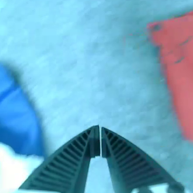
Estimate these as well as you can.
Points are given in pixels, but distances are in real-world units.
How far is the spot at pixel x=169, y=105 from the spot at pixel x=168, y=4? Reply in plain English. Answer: Close to 0.125 m.
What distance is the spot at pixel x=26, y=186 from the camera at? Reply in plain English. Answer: Around 0.082 m.
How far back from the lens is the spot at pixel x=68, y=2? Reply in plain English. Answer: 0.255 m.
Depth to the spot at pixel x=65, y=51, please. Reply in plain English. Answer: Maybe 0.259 m.
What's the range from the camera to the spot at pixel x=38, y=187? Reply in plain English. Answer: 0.083 m or so.
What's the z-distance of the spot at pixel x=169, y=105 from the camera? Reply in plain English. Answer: 0.246 m or so.
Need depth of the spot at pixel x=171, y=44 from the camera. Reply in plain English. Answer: Looks like 0.237 m.
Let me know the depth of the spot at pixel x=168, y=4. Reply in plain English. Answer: The camera is 0.237 m from the spot at pixel x=168, y=4.
